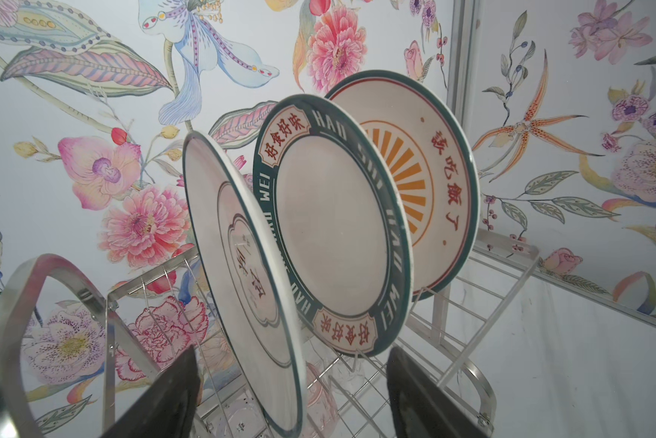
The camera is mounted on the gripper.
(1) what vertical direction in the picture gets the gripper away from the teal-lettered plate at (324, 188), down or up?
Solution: Down
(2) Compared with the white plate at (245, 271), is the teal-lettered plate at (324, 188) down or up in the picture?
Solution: Up
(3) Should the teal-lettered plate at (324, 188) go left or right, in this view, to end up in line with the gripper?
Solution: Left
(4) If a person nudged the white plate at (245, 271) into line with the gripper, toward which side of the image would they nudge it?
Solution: Right
